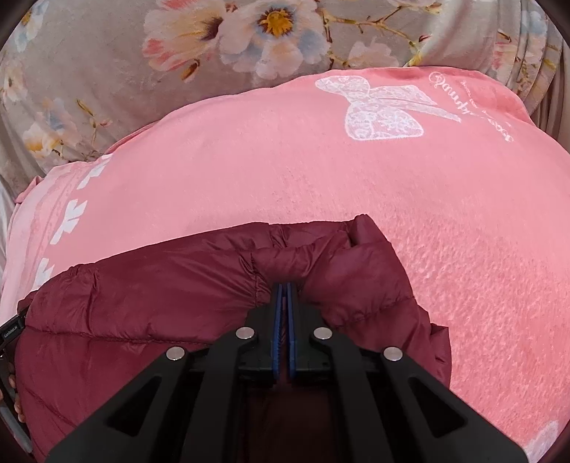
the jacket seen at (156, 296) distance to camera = 5 in
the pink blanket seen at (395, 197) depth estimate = 7 in
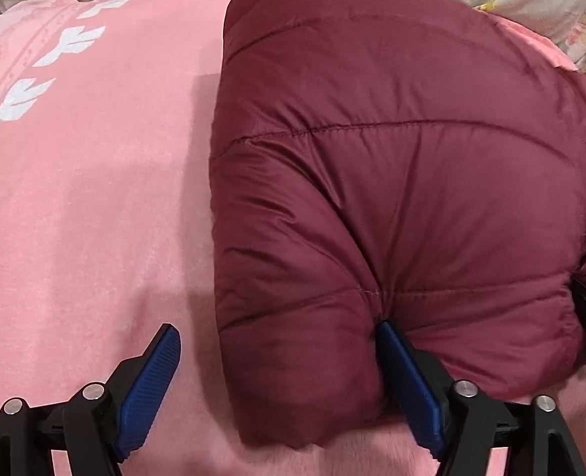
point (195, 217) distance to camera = 6 in
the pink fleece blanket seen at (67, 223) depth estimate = 6 in
